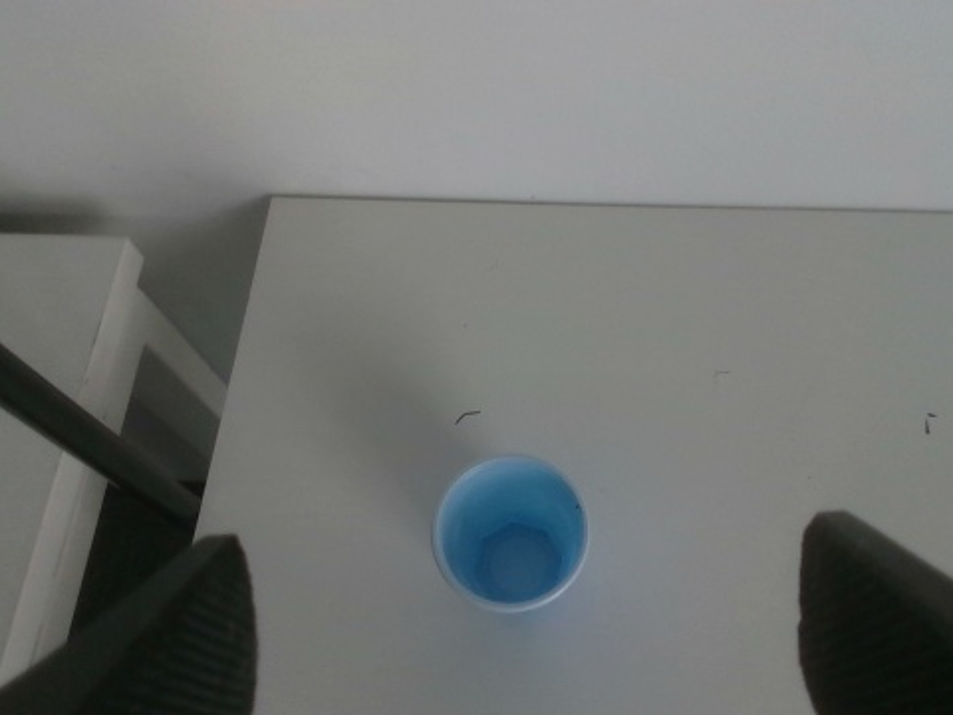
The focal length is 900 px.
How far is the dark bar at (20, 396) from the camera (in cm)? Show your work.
Actual size ≈ 1.8 cm
Endpoints: (9, 412), (39, 373)
Size in the image = sqrt((39 - 9)^2 + (412 - 373)^2) = 49 px
Depth = focal length * actual size / size in the image = 900 * 1.8 / 49 = 33.1 cm
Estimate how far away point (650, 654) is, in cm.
45.2
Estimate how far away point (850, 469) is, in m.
0.489
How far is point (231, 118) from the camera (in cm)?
53.3
